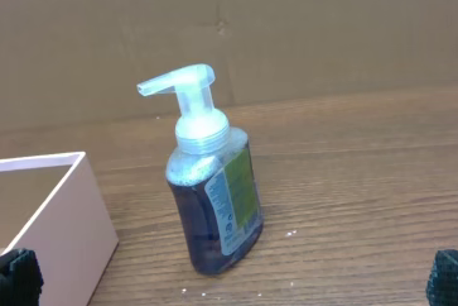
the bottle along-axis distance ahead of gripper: 0.19 m
